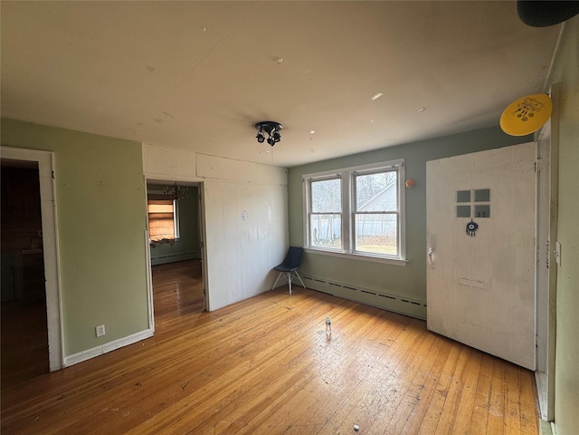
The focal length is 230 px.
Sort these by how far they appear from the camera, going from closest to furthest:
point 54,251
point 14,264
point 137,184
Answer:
1. point 54,251
2. point 137,184
3. point 14,264

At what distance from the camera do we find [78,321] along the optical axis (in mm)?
2461

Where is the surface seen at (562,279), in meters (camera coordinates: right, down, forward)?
(1.48, 0.34, 1.25)

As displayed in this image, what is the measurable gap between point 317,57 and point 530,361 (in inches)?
123

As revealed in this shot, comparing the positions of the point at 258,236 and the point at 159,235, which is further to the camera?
the point at 159,235

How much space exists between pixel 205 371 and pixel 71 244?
6.28ft

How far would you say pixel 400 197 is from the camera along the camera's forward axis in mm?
3336

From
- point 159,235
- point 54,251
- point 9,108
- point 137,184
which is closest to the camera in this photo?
point 9,108

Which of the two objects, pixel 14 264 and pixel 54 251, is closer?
pixel 54 251

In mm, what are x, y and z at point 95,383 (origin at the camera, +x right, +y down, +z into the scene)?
(-1789, 1531, 2135)

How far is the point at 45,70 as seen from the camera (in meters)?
1.41

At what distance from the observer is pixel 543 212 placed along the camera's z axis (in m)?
2.02

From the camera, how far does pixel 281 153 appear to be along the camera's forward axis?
11.8 feet

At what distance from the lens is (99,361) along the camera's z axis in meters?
2.47

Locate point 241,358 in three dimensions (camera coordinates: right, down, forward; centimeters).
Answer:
(-51, 148, 244)

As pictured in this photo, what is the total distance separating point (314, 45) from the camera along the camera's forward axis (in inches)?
49.6

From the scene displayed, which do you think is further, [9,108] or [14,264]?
[14,264]

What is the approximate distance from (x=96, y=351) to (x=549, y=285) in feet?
13.3

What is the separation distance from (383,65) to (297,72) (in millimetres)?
539

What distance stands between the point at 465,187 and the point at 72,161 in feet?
13.7

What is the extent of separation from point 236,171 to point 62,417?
330cm

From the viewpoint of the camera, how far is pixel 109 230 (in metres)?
2.68

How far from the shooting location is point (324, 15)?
1062 millimetres
